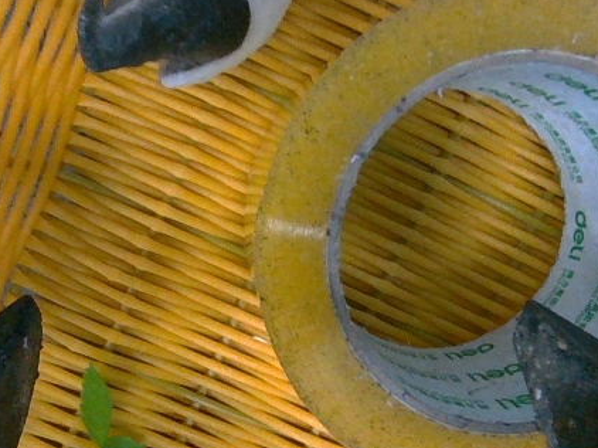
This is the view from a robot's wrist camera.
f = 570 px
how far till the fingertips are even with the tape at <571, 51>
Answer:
0.034 m
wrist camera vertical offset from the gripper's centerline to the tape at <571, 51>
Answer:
up: 0.040 m
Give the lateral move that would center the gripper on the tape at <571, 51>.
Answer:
right: 0.060 m
